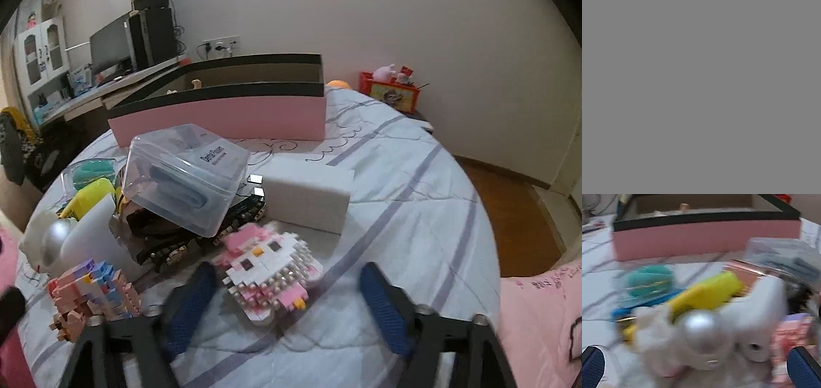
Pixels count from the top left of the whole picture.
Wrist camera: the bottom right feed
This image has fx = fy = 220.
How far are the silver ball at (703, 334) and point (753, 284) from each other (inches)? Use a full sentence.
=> The 3D distance between the silver ball at (703, 334) and point (753, 284) comes to 2.5 inches.
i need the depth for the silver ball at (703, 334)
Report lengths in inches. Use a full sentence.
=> Relative to the camera, the silver ball at (703, 334) sits at a depth of 5.7 inches.
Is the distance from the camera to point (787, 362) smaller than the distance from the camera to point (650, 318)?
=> Yes
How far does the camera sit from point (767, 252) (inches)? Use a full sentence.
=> The camera sees point (767, 252) at a depth of 8.3 inches.
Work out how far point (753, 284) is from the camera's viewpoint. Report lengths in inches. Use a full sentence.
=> The image puts point (753, 284) at a depth of 7.0 inches.
